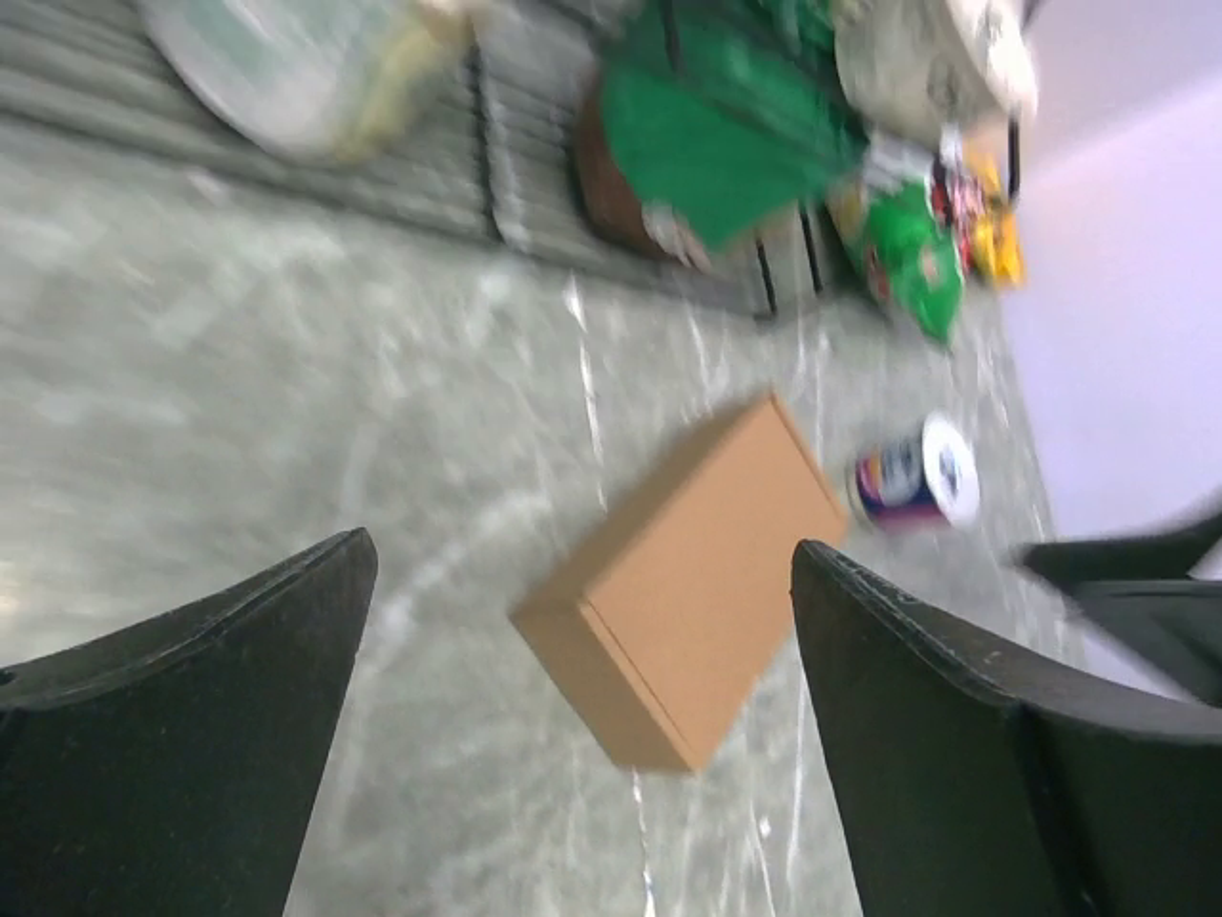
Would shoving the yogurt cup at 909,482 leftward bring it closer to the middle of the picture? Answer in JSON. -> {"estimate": "yes"}
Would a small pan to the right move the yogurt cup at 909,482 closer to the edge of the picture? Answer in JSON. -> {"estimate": "no"}
